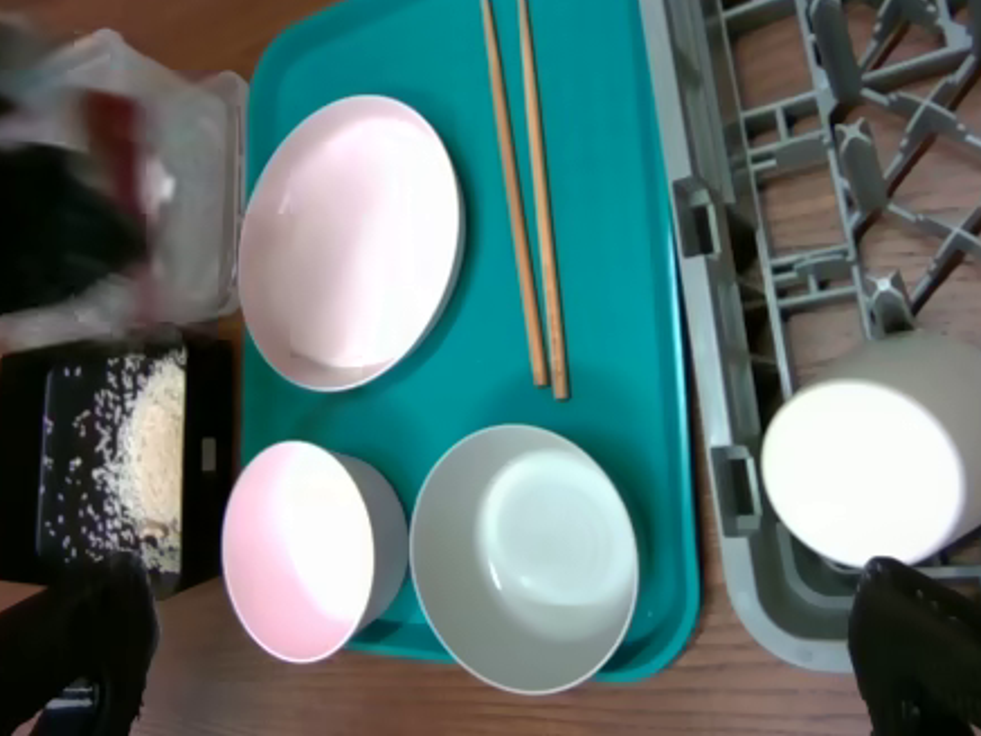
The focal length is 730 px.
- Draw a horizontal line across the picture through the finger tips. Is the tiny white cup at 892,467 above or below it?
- Above.
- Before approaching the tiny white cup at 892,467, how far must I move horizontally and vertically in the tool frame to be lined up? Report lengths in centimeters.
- 11.2 centimeters right, 5.1 centimeters down.
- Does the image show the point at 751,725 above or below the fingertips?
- Below.
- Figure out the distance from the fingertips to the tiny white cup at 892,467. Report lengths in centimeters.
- 15.9 centimeters.
